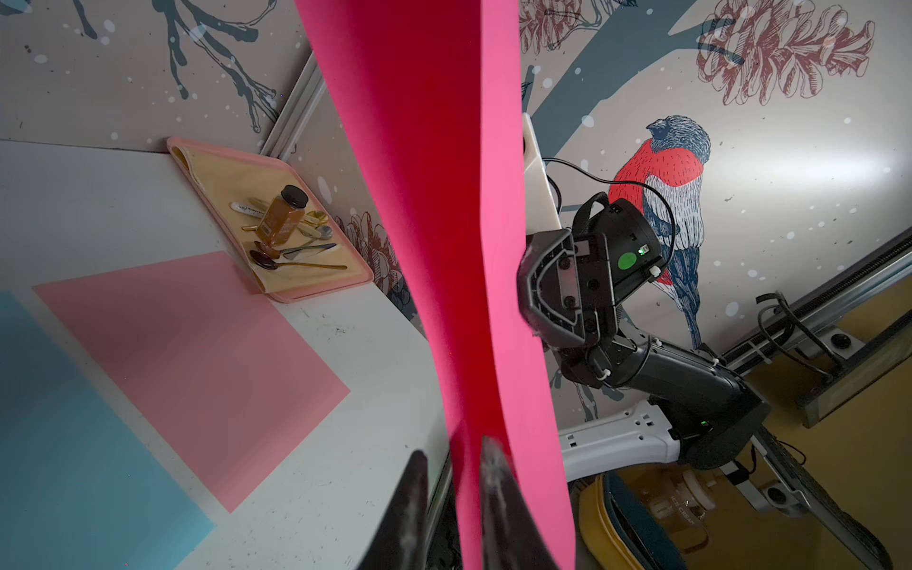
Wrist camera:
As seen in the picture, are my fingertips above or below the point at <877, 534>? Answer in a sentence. In the picture, the fingertips are above the point at <877, 534>.
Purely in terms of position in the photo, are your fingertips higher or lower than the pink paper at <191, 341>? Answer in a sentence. The fingertips are lower in the photo.
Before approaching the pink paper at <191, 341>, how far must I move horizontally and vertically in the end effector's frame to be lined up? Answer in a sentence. To line the gripper up with the pink paper at <191, 341> in its own frame, it should move 13 inches to the left and 6 inches down.
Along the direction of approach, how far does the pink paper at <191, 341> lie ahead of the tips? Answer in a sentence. Along the tool axis, the pink paper at <191, 341> sits beyond the tool tip by 10 inches.
